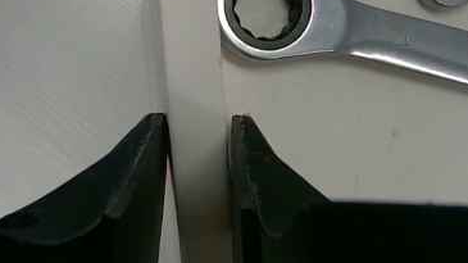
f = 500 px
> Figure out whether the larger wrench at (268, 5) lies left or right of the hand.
right
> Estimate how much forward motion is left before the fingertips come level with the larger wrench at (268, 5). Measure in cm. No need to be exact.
3
